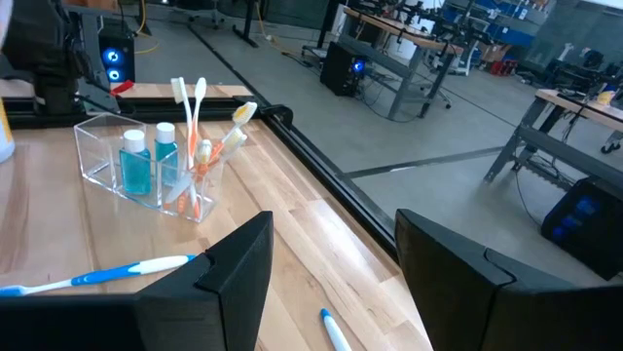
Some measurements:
Input: how far is the mouthwash bottle at (x=133, y=161) off the gripper centerline, left or right? Use millimeters.
Output: left: 229 millimeters
